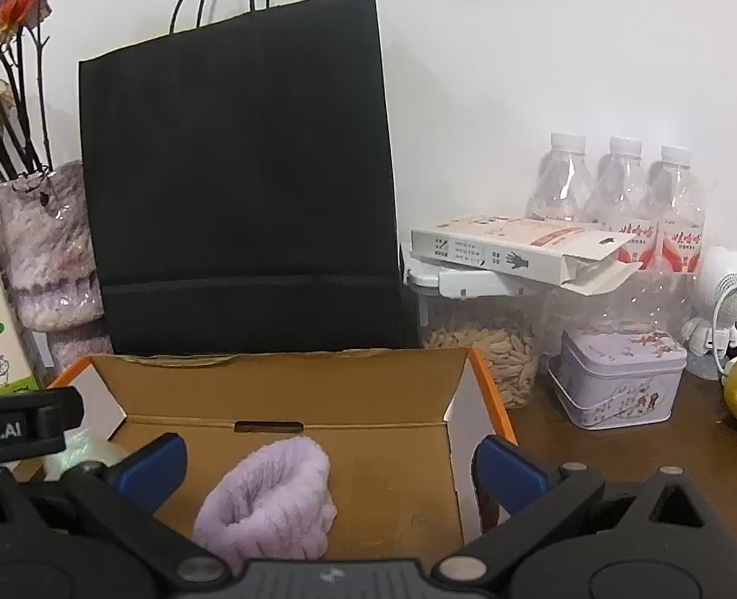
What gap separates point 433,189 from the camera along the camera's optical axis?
15.98 inches

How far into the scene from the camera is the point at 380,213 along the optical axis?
0.293 meters

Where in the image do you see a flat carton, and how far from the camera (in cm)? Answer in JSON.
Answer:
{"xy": [513, 251], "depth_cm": 28.7}

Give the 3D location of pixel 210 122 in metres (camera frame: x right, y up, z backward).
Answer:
(-0.110, 0.128, -0.287)

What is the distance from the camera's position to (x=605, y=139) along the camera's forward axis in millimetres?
372

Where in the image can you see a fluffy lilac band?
(272, 500)

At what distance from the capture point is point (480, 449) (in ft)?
0.427

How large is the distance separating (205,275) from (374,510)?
0.212 meters

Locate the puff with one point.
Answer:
(86, 449)

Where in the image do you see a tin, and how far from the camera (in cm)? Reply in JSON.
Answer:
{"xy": [620, 379], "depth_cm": 30.5}

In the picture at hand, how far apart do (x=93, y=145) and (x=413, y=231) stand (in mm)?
269

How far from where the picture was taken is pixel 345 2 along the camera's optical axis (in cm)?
24.2

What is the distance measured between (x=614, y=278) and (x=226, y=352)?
0.294 m

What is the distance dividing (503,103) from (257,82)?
224 millimetres

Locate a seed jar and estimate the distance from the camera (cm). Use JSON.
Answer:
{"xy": [488, 343], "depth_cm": 33.7}

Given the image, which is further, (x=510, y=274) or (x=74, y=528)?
(x=510, y=274)

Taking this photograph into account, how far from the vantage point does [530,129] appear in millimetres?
378

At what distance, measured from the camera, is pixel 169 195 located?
30.8cm

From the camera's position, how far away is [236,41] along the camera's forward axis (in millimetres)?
266

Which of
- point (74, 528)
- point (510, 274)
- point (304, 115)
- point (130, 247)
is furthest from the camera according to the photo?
point (130, 247)

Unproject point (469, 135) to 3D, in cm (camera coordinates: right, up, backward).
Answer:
(9.4, 15.2, -38.5)

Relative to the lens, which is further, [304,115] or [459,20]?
[459,20]
